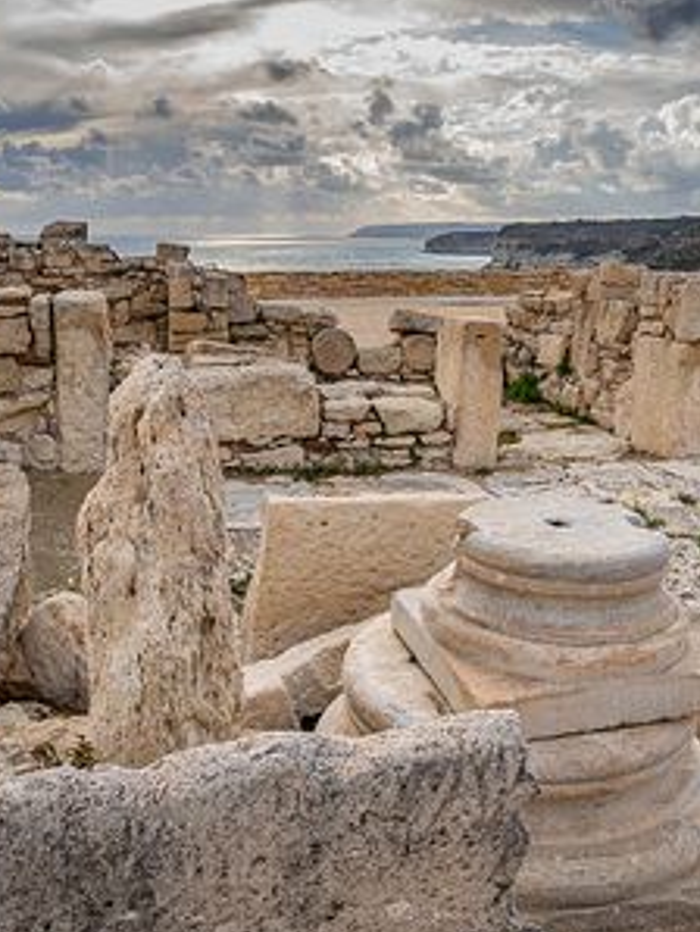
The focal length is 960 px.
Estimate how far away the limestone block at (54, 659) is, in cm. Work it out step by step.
Endpoints: (60, 591), (64, 710)
Actual size ≈ 36.4 cm
Apparent size = √((64 − 60)² + (710 − 591)²) = 119 px
Depth = focal length × actual size / apparent size = 960 × 36.4 / 119 = 293.6 cm
